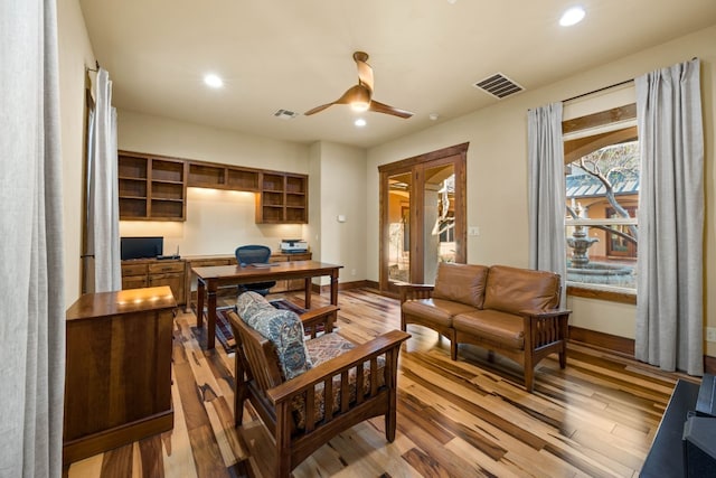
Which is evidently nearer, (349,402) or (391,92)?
(349,402)

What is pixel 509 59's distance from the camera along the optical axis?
3.10 m

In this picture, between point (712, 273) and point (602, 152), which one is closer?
point (712, 273)

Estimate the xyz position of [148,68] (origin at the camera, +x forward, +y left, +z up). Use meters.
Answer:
(3.31, 2.30, 1.87)

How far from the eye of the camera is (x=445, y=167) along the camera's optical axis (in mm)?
4906

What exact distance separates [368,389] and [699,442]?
4.15 feet

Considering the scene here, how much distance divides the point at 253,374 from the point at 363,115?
13.2ft

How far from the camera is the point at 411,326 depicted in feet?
12.6

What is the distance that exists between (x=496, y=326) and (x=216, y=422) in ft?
7.26

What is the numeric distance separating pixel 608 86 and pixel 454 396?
3456mm

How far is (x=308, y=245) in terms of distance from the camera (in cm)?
621

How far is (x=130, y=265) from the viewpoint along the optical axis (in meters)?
4.21

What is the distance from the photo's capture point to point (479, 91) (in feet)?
12.4

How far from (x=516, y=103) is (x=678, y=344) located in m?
3.06

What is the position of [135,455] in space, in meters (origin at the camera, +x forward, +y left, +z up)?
(1.65, 1.21, -1.18)

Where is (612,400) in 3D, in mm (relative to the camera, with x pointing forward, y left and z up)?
(2211, -1862, -1179)

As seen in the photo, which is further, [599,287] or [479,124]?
[479,124]

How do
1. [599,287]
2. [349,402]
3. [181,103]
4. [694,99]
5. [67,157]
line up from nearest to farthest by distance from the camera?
[349,402]
[67,157]
[694,99]
[599,287]
[181,103]

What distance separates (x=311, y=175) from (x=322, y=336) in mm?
4560

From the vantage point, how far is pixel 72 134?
2.17m

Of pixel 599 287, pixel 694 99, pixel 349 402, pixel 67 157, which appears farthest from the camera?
pixel 599 287

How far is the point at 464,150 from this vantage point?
14.9ft

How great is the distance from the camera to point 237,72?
3.37m
